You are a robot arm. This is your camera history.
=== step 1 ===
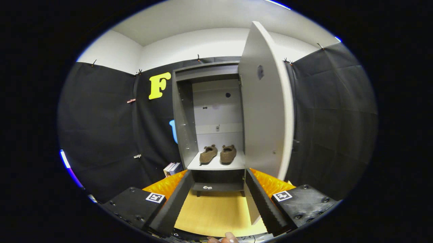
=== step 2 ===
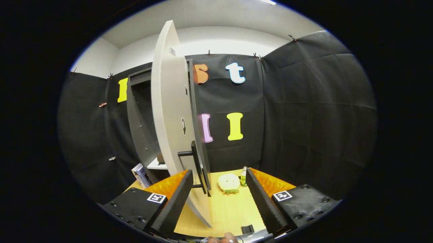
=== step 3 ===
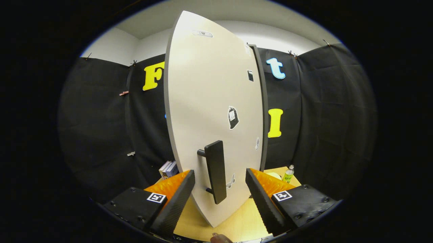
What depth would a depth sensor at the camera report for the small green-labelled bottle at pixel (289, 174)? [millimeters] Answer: Roughly 520 millimeters from the viewpoint.
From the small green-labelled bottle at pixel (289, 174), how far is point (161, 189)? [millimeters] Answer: Straight line: 703 millimeters.
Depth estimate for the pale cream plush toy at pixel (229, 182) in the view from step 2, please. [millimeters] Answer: Depth: 646 millimeters.
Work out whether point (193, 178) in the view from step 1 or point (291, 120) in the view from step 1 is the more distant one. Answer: Looks like point (193, 178) in the view from step 1.
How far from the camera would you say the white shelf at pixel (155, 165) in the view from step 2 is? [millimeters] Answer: Its depth is about 537 millimeters.
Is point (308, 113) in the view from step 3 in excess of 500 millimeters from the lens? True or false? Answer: True
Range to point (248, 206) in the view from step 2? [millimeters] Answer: Roughly 465 millimeters from the viewpoint.
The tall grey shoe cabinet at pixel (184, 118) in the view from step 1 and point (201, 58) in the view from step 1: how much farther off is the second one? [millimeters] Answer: Just about 272 millimeters.
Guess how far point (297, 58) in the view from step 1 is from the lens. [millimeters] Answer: Maybe 790 millimeters.
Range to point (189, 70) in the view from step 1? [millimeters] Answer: The depth is 505 millimeters.
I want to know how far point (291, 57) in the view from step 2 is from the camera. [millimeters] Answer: The camera is 577 millimeters from point (291, 57) in the view from step 2.
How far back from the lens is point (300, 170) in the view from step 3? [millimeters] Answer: It's 870 millimeters away.
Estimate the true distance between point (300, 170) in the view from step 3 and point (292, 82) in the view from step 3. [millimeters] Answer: approx 1044 millimeters
